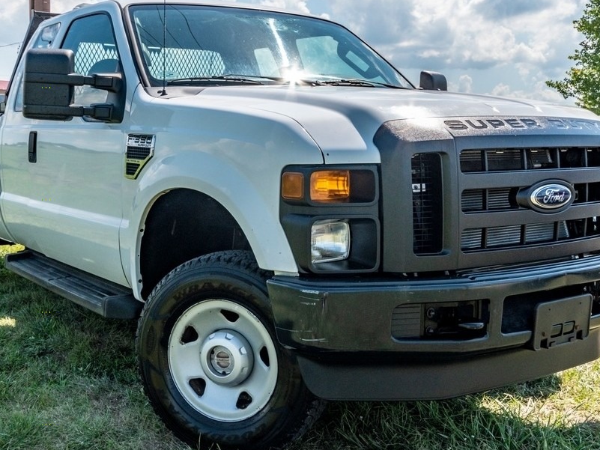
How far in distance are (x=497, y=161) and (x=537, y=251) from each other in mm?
422

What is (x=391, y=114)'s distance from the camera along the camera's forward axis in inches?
111

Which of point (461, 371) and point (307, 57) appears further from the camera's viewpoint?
point (307, 57)

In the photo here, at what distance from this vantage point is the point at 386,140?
2.70m

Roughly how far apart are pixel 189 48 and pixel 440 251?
6.21 feet

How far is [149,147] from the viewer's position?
11.3 ft

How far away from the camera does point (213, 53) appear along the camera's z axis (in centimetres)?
391

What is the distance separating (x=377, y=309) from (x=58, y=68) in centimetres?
196

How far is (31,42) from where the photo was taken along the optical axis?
5.09 metres

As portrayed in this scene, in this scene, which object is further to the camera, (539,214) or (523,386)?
(523,386)

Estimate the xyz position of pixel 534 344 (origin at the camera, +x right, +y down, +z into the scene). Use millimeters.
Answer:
(912, 467, 2845)

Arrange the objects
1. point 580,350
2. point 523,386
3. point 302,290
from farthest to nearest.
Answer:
point 523,386
point 580,350
point 302,290

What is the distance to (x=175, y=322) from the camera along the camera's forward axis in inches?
126

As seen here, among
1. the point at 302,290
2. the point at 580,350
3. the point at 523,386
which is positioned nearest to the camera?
the point at 302,290

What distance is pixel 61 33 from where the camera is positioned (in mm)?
4626

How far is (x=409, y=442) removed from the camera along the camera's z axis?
129 inches

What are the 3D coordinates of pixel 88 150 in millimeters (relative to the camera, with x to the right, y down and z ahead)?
(-1160, -412, 3930)

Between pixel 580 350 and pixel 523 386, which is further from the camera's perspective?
pixel 523 386

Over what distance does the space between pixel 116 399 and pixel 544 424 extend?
2157mm

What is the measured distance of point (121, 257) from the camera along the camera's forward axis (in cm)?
372

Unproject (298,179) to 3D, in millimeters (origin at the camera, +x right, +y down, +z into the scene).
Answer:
(-6, -170, 2683)

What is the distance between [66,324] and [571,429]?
3281mm

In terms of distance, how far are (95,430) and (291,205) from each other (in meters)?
1.53
